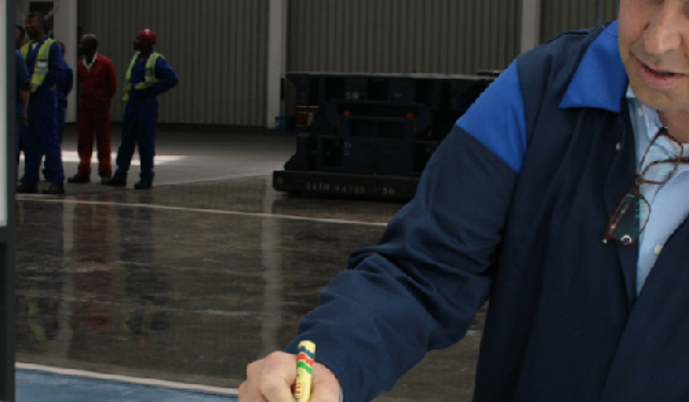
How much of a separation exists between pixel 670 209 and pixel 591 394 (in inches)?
8.9

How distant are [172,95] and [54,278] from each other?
1281 centimetres

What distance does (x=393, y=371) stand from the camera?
1.34m

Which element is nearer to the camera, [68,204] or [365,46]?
[68,204]

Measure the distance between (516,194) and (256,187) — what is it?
9779 millimetres

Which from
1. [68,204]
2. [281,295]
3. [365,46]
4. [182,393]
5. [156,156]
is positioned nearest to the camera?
[182,393]

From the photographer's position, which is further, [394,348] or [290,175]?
[290,175]

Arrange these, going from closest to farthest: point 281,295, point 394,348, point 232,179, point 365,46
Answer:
point 394,348 → point 281,295 → point 232,179 → point 365,46

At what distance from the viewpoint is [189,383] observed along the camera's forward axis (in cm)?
450

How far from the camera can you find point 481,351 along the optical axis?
1.48 m

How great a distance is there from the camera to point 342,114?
35.4ft

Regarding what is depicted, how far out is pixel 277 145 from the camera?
1594 cm

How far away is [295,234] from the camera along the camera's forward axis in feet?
27.5

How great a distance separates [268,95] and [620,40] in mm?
17078

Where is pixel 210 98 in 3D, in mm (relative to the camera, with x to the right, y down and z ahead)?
(-2127, -1624, 18811)

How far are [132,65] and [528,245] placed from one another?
997 cm

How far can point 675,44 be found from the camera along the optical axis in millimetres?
1218

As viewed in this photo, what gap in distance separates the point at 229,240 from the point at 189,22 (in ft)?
37.1

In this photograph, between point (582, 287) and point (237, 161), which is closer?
point (582, 287)

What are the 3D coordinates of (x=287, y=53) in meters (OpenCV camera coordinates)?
(-0.87, -2.26, 18.15)

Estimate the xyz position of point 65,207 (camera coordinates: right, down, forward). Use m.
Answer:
(-2.23, 0.05, 9.46)

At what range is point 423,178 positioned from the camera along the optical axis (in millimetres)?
1437

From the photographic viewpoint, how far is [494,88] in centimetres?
144
